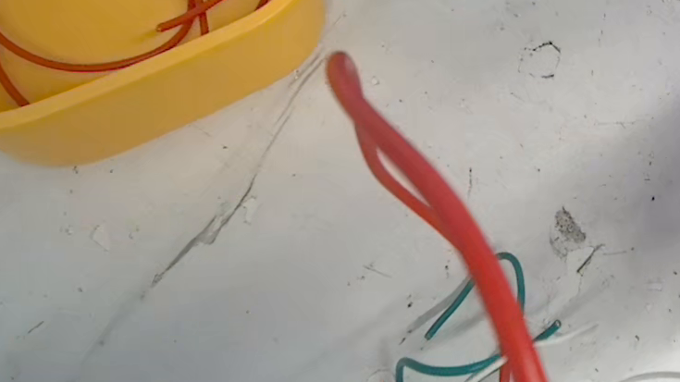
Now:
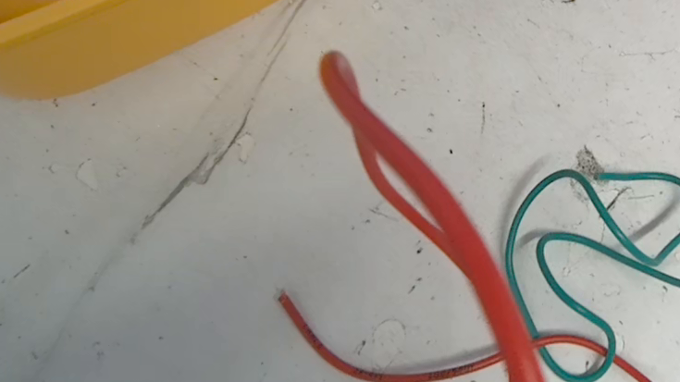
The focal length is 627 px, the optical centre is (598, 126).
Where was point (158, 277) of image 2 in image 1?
[165, 331]
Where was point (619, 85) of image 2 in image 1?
[594, 151]
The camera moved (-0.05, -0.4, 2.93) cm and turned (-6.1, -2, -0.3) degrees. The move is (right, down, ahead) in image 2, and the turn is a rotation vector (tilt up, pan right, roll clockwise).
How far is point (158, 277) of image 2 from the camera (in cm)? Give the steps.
Same point in image 1: (165, 331)
Lens distortion: small, but non-square pixels can throw off triangulation
Estimated depth ≈ 23.3 cm
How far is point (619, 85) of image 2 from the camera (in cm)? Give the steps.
Same point in image 1: (594, 151)
Lens distortion: small
Corrected for the turn = (594, 151) rotated by (6.1, 2, 0.3) degrees = (616, 84)
Shift in x = 616 - 619 = -3 px, too small to triangulate
Estimated depth ≈ 28.4 cm
